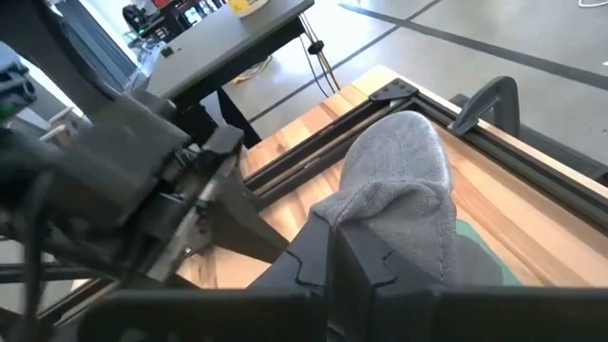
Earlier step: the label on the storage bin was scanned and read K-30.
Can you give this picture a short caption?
Robot gripper at a soft fabric item
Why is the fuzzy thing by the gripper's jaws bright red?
It isn't red; the fuzzy thing by the jaws is grey.
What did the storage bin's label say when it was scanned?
The storage bin's label said K-30.
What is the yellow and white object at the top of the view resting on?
It is resting on a grey table.
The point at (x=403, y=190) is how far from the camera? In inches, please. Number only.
3.6
